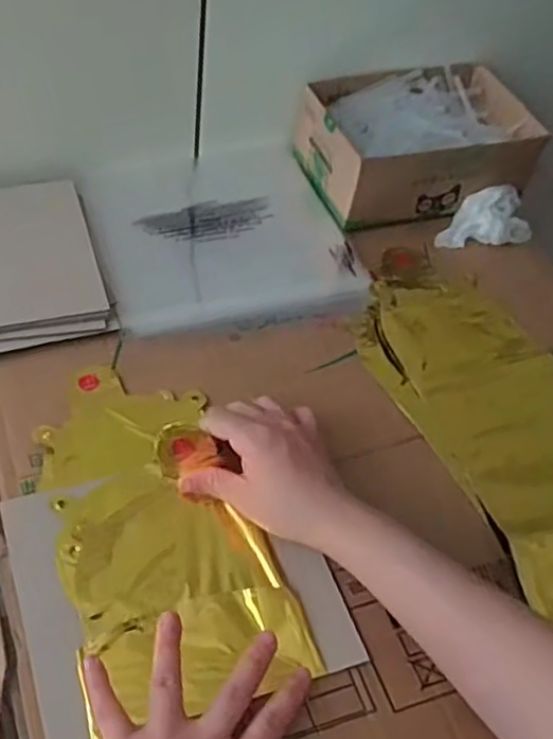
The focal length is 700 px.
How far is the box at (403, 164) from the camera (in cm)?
64.5
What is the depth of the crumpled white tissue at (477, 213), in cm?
61.3
